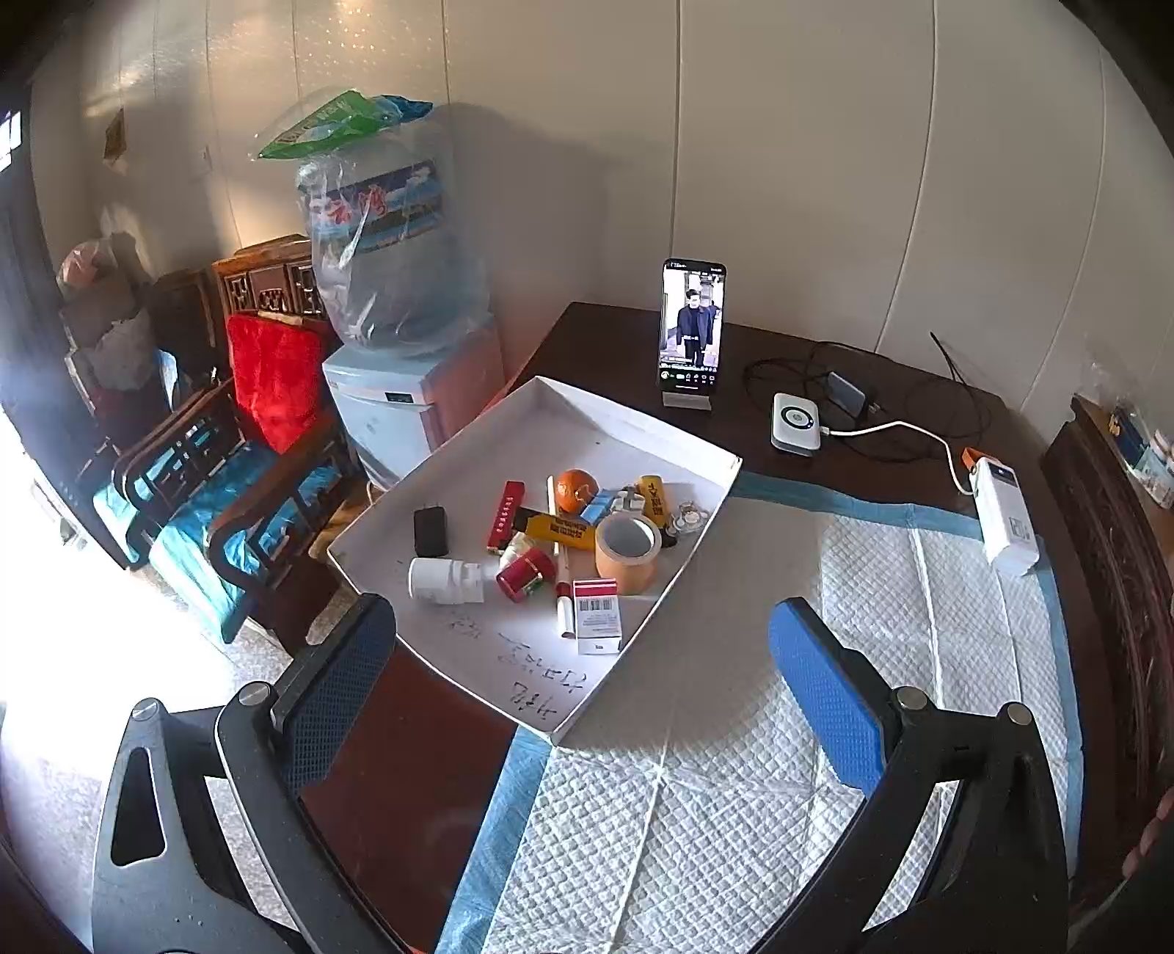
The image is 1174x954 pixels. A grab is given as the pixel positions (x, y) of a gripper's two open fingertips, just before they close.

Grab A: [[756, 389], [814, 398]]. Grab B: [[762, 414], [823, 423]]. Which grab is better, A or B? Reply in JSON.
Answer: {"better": "B", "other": "misses"}

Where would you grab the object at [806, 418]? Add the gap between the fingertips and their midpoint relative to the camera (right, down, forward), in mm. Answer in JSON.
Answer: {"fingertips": [[768, 415], [834, 443]], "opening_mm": 90, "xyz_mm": [264, -61, 498]}

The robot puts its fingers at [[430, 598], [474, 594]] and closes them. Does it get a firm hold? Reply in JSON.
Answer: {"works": false, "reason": "too_narrow"}

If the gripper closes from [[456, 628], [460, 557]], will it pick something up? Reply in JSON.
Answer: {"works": true}

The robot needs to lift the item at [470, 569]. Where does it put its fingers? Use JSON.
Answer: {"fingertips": [[404, 601], [503, 591]]}

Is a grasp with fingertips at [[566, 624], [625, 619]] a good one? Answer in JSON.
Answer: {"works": true}

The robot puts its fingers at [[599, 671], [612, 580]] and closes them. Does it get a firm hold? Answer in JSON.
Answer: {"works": false, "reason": "blocked"}

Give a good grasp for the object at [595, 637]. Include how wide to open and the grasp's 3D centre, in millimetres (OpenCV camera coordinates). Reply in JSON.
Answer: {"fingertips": [[562, 625], [630, 621]], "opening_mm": 52, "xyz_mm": [11, 110, 335]}

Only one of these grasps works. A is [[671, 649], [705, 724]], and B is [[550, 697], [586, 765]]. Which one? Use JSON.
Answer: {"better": "B", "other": "misses"}

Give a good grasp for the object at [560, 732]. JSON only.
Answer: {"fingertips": [[583, 677], [604, 723]]}

